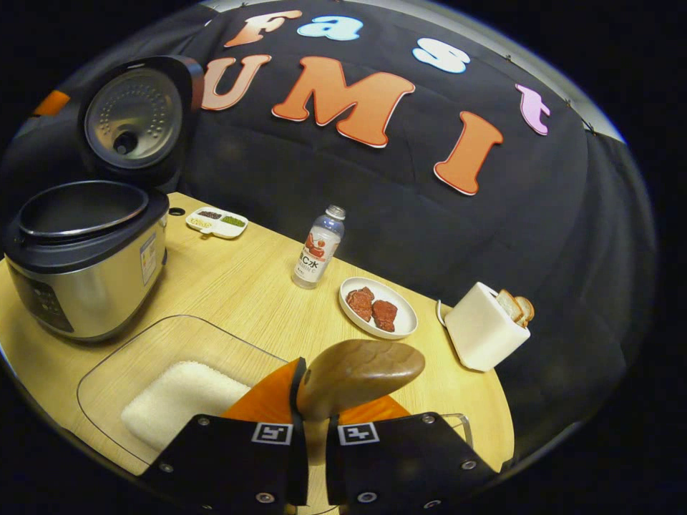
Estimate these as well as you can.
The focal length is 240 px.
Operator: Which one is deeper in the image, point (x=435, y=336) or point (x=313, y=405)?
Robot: Point (x=435, y=336), it's more distant.
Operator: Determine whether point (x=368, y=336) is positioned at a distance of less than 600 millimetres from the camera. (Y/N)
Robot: Y.
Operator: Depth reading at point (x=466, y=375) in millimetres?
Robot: Around 400 millimetres.
